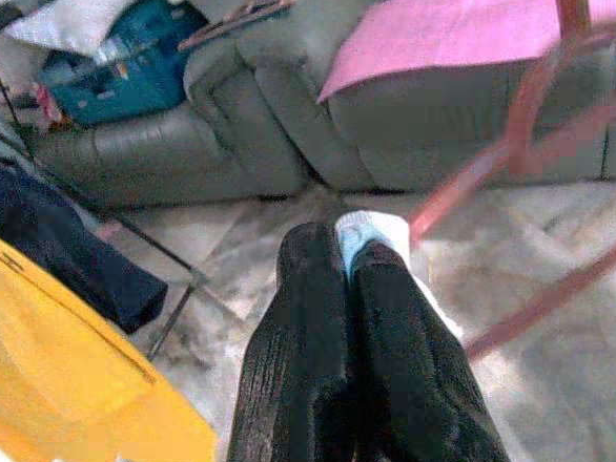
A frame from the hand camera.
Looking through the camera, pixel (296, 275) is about 7.5 centimetres away.
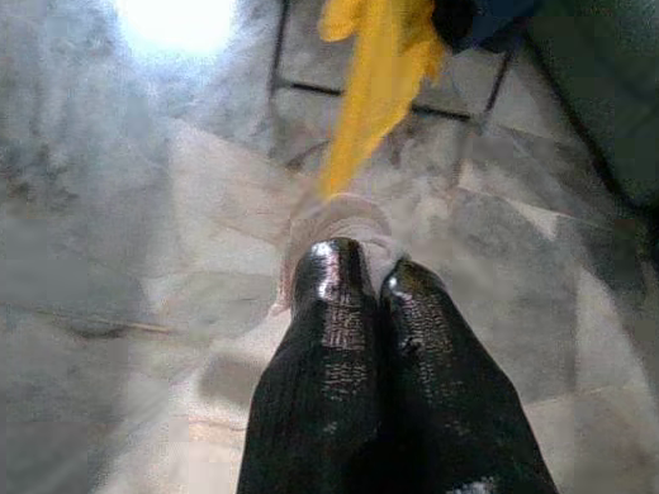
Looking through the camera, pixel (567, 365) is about 92.7 centimetres away.
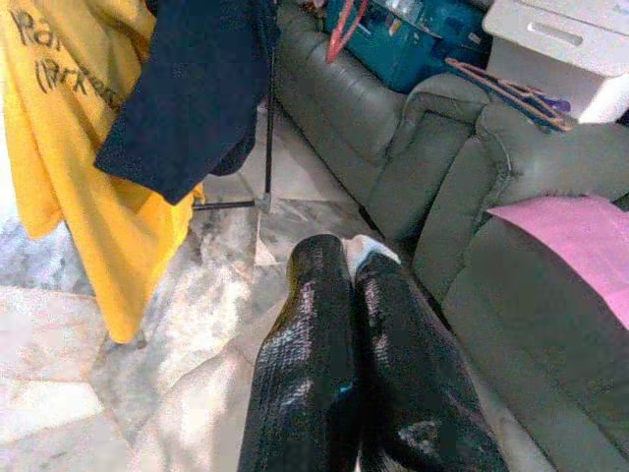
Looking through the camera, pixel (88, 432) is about 70.2 centimetres away.
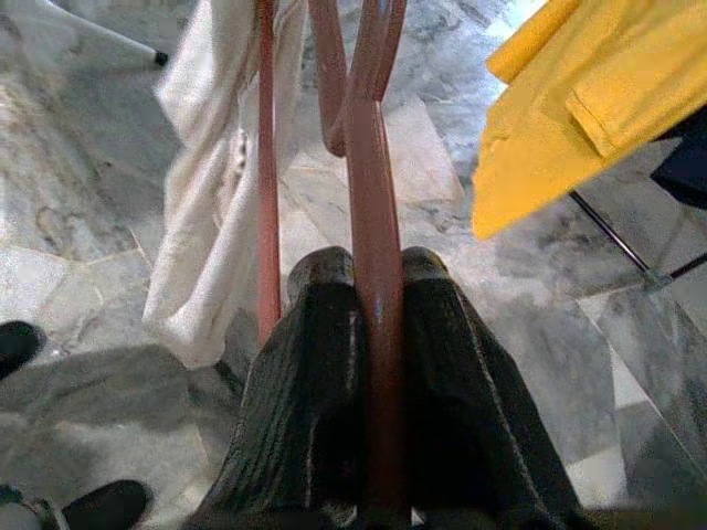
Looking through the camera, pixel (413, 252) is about 8.2 centimetres away.
